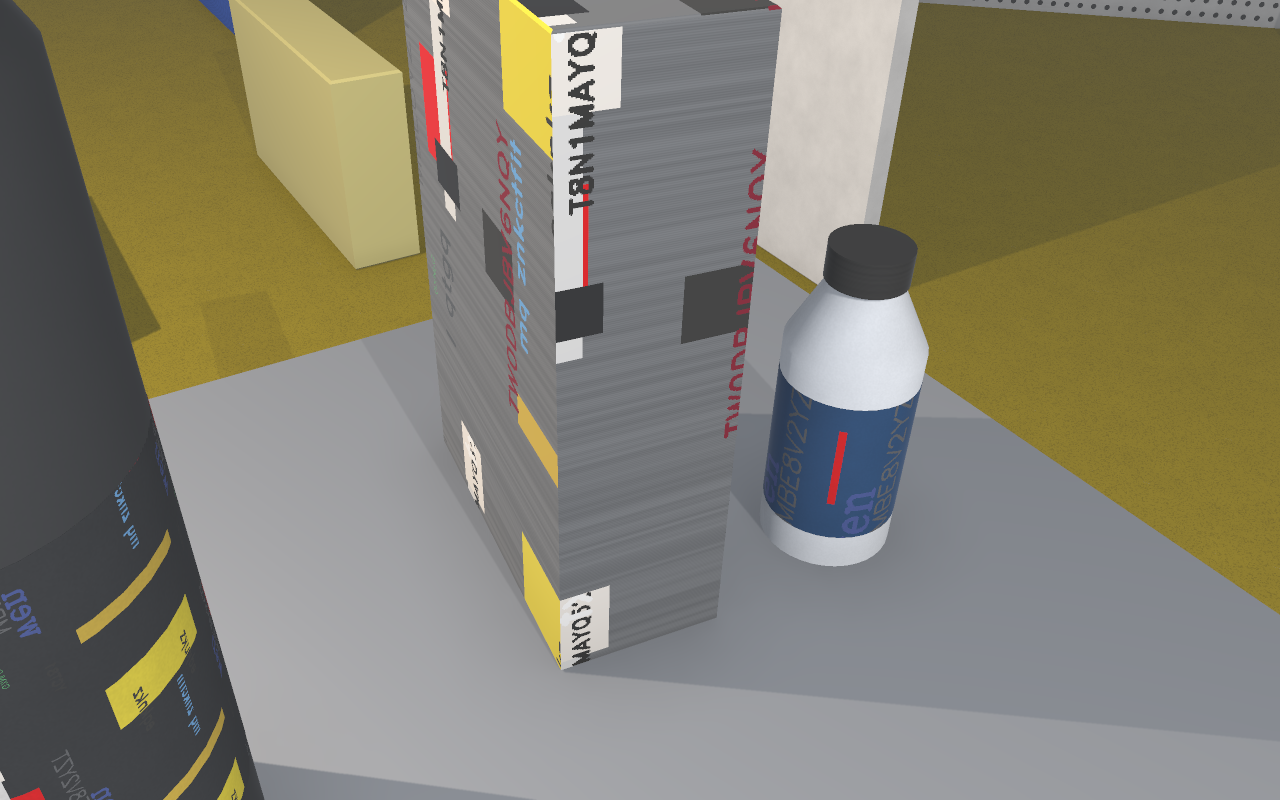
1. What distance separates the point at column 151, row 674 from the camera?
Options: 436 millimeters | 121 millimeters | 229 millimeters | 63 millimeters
229 millimeters
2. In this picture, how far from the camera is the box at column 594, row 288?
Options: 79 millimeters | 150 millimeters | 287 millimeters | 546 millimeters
287 millimeters
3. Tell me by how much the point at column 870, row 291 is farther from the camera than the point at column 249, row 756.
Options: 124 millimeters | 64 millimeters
64 millimeters
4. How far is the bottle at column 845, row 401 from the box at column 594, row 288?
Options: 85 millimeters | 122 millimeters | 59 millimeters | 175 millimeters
122 millimeters
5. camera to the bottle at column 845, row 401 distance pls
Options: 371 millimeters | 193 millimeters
371 millimeters
